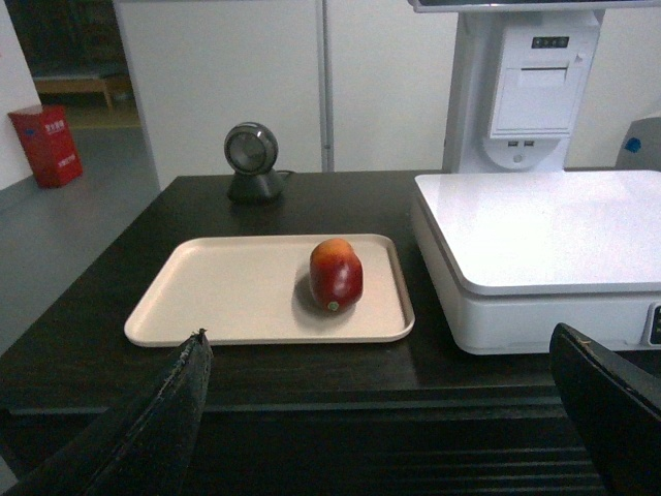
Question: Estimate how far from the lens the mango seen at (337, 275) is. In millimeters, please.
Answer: 431 mm

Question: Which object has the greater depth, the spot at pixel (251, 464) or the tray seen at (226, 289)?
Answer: the tray seen at (226, 289)

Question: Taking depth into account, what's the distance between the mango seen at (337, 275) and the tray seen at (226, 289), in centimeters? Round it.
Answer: 15 cm

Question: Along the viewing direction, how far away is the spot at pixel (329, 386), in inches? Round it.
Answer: 15 in

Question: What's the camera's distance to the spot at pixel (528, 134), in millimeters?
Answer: 596 mm

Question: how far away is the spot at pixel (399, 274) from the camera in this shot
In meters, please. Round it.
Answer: 0.51 m

